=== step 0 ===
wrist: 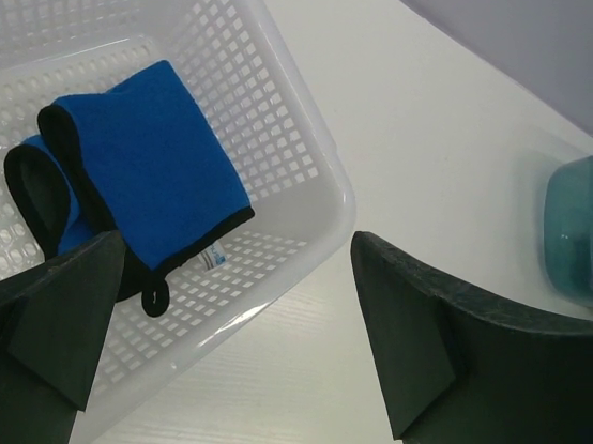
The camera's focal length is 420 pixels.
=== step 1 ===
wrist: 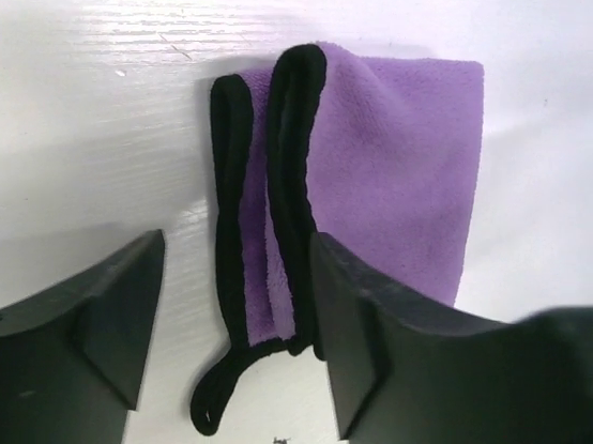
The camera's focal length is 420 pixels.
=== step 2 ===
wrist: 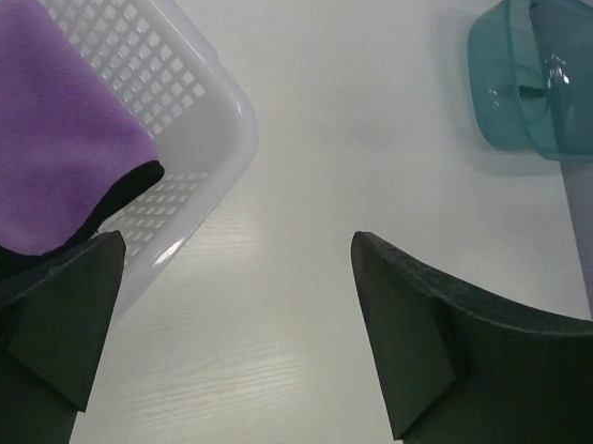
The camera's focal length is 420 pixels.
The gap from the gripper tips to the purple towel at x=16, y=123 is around 17.1 cm.
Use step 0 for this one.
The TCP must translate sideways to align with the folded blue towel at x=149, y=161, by 7.1 cm to the left.
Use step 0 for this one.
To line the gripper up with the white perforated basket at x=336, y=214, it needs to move 6.6 cm to the right.
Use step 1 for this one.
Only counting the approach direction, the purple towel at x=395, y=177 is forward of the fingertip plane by 4.4 cm.
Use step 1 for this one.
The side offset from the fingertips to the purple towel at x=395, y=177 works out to 7.1 cm to the right.
